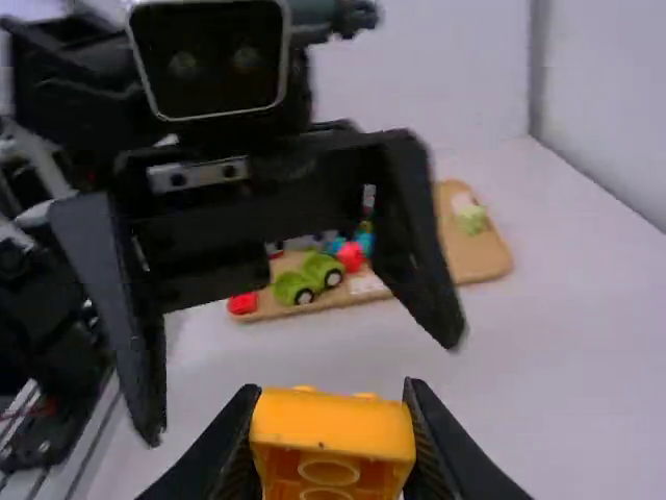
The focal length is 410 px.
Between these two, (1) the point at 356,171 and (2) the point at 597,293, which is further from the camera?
(2) the point at 597,293

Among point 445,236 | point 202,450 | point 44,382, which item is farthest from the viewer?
point 445,236

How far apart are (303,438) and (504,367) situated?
0.370 m

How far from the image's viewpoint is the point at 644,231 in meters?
0.505

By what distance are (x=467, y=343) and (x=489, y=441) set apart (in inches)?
4.30

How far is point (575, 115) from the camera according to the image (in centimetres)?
67.4

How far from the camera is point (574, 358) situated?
0.384 m

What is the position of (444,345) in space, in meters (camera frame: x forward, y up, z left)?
(0.141, -0.031, -0.038)

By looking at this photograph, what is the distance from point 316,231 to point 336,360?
295mm

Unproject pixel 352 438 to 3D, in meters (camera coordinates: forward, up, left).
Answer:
(0.075, -0.034, -0.003)

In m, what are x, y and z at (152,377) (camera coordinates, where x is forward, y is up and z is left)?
(0.123, -0.037, 0.055)

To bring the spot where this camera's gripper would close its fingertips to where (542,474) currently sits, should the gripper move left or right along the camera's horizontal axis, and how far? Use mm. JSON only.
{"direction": "right", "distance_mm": 159}

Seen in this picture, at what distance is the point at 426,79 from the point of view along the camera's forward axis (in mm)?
744

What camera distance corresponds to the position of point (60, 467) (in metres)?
0.377

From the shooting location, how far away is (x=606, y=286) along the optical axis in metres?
0.447

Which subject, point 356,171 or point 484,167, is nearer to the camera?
point 356,171

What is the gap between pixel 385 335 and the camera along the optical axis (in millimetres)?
464

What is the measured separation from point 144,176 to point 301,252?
45.2 centimetres

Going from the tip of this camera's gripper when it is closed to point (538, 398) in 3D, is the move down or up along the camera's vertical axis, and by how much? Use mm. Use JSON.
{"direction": "down", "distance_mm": 93}

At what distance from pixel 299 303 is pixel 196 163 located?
1.270 ft

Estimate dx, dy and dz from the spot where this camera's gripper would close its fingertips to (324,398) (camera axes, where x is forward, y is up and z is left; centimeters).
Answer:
(-1.4, 0.7, 0.3)

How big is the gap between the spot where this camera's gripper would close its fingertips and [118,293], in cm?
7.2

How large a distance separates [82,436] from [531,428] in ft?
1.389

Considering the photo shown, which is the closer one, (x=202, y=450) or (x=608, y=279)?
(x=202, y=450)

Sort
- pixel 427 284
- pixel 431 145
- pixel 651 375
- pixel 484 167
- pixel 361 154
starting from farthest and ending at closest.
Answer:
pixel 431 145
pixel 484 167
pixel 651 375
pixel 361 154
pixel 427 284

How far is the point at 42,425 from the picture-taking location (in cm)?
40.5

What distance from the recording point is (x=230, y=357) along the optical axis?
19.41 inches
